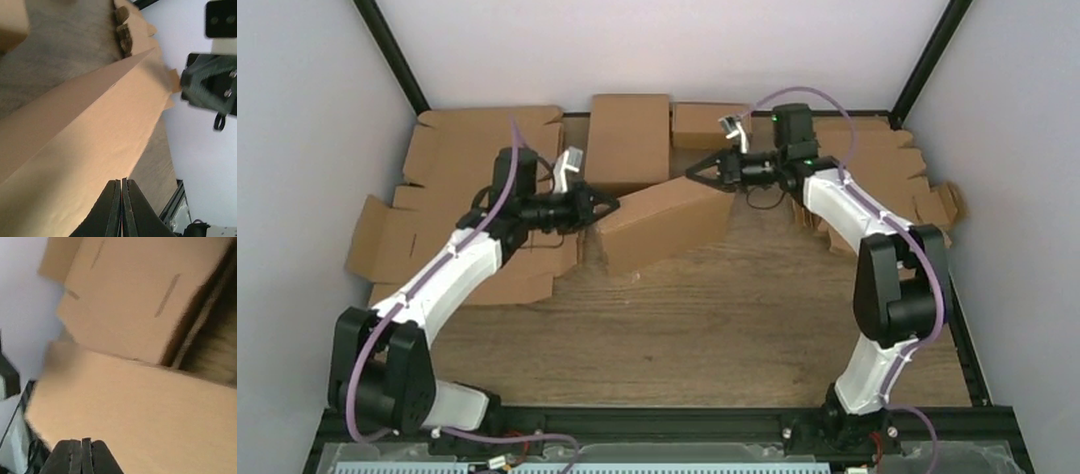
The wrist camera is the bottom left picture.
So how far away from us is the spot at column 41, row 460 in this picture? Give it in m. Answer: approximately 0.66 m
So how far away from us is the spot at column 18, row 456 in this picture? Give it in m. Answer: approximately 0.77 m
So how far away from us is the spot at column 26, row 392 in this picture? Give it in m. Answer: approximately 0.83 m
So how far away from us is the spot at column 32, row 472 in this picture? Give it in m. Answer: approximately 0.68 m
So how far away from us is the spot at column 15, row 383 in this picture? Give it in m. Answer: approximately 0.22 m
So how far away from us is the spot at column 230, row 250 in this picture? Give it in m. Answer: approximately 0.35 m
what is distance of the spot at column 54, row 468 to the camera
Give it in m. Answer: approximately 0.08 m
